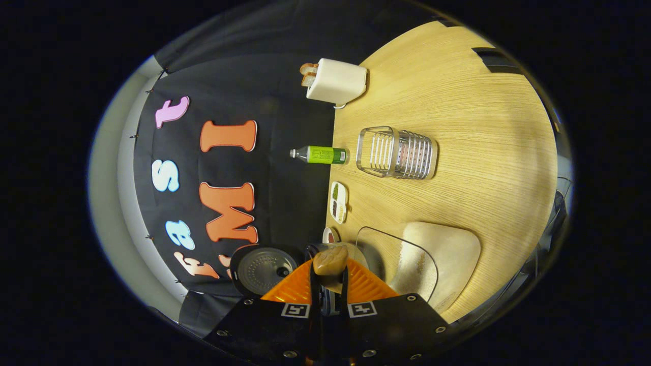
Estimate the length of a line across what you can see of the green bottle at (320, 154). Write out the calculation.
Actual span: about 19.7 cm
Opposite edges: (290, 153), (346, 155)
Span in the image = sqrt((346 - 290)^2 + (155 - 153)^2) = 56 px
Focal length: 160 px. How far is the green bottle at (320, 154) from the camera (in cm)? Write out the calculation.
Distance from the camera = focal length * actual span / span in the image = 160 * 19.7 / 56 = 56.3 cm
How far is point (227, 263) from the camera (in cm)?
78.4
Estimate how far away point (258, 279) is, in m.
0.389
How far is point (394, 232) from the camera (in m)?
0.314
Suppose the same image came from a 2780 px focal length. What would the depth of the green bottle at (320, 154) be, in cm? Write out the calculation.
Distance from the camera = focal length * actual span / span in the image = 2780 * 19.7 / 56 = 978.0 cm
